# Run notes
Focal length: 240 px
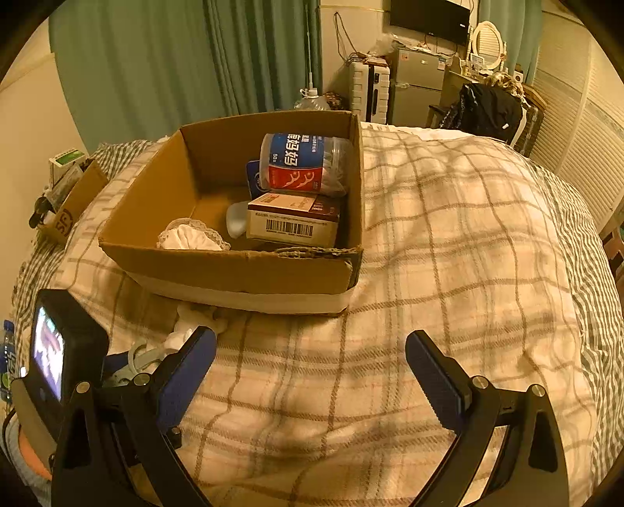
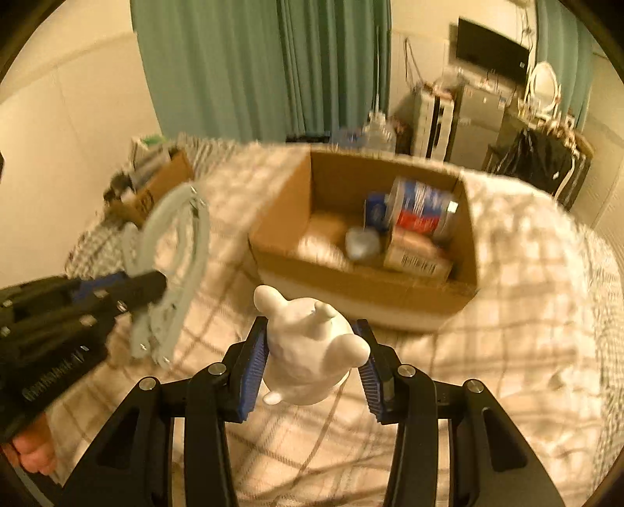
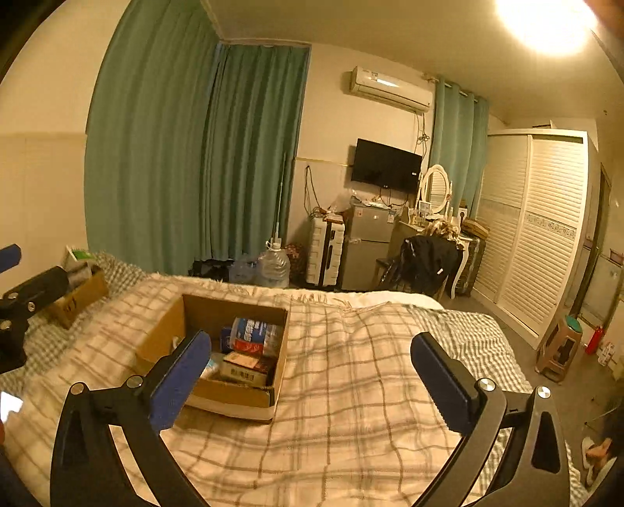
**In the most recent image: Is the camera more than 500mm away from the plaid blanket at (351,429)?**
no

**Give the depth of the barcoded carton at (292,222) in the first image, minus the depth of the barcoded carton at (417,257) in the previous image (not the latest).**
-54mm

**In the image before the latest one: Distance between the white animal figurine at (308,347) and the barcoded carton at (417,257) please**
about 189mm

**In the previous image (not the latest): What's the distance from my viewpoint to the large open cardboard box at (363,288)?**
about 217mm

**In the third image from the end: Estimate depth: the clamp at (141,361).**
about 181mm

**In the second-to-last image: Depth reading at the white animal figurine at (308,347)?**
about 91mm

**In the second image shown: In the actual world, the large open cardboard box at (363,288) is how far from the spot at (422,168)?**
about 196mm

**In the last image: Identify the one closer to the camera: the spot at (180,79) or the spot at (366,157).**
the spot at (180,79)

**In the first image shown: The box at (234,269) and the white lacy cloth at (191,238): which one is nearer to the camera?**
the box

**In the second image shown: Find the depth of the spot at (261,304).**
about 108mm

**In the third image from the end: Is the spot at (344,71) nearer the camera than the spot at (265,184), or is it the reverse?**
the spot at (265,184)

